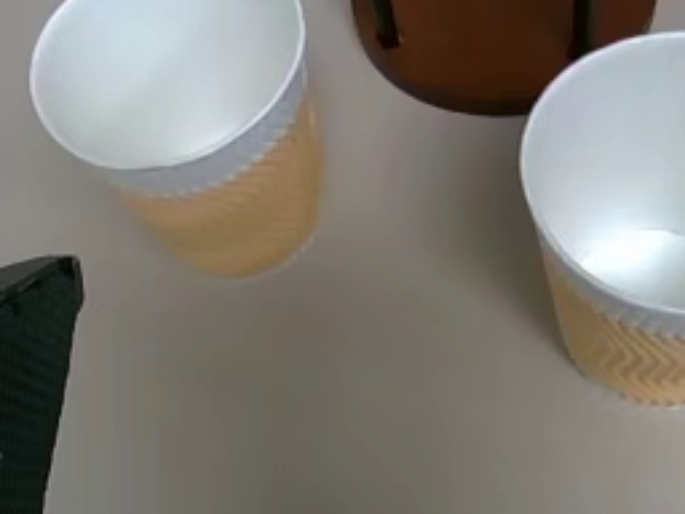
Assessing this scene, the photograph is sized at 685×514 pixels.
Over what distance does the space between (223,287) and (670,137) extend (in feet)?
0.48

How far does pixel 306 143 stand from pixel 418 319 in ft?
0.23

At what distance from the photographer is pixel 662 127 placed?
0.868 ft

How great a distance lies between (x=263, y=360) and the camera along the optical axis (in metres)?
0.33

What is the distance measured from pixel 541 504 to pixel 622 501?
0.071 ft

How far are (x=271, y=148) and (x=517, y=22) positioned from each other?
124 millimetres

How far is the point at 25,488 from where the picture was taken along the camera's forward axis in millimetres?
88

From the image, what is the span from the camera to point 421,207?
33.9cm

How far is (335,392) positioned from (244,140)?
0.09 metres

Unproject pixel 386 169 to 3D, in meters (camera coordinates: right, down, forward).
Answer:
(0.014, -0.029, 0.347)

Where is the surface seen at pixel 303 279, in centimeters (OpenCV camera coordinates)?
(-1.2, 0.7, 33.5)

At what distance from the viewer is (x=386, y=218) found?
1.115ft

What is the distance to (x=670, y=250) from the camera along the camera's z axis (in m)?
0.30

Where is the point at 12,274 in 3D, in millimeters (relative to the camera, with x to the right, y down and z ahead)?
(-30, 2, 95)

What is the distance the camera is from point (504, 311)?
31.9 centimetres

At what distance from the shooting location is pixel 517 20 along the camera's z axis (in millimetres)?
353

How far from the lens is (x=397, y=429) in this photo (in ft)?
1.01
